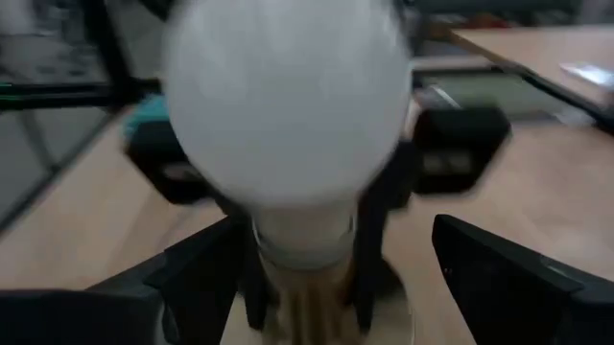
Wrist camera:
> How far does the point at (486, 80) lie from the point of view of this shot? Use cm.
55.6
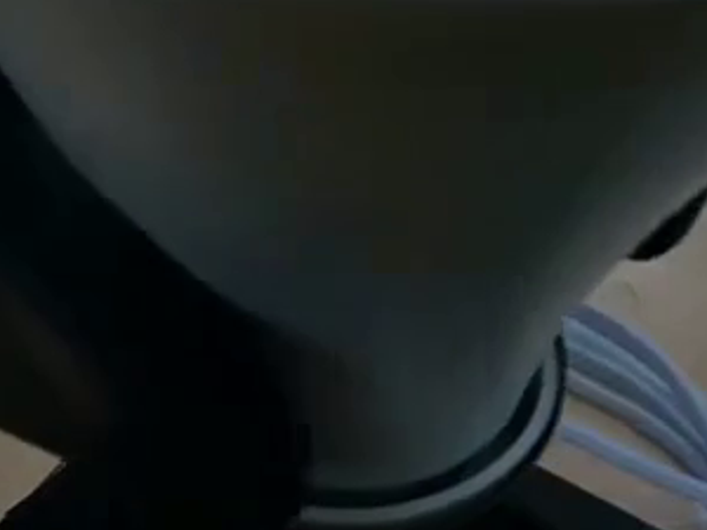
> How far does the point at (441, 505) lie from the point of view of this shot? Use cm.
7.1
